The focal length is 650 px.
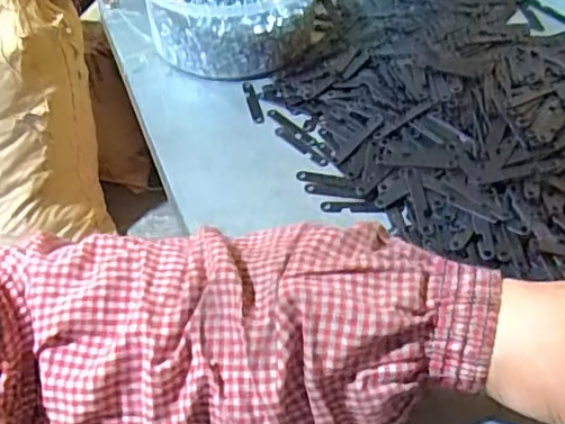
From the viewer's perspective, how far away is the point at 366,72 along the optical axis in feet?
1.698

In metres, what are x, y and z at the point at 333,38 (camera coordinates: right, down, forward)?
(0.042, -0.149, 0.556)

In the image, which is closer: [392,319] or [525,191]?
[392,319]

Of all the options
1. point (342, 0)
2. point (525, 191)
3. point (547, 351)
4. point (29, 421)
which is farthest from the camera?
point (342, 0)

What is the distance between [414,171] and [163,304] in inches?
8.18

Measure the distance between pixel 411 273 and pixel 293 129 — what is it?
220 millimetres

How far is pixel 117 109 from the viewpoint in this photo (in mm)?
1568

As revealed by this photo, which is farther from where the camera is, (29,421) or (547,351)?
(29,421)

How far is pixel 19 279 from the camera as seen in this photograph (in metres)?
0.300

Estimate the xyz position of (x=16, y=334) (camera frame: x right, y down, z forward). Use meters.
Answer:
(-0.121, 0.055, 0.288)

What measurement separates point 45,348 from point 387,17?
431 mm

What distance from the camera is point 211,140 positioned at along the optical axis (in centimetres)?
47.4

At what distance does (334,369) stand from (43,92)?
41.61 inches

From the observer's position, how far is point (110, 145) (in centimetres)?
164.0

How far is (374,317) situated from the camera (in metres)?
0.269

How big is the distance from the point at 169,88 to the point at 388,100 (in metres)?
0.184

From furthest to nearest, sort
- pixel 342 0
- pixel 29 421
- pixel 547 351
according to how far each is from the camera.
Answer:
pixel 342 0, pixel 29 421, pixel 547 351

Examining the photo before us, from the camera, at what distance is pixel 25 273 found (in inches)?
11.79

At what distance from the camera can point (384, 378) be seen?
0.932ft

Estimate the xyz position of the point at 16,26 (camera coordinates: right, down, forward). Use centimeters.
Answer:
(-47.3, -32.9, 111.2)

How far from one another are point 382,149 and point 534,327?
0.672 feet

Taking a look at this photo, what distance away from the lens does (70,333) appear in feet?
0.945

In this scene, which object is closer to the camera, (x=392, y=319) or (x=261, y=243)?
(x=392, y=319)
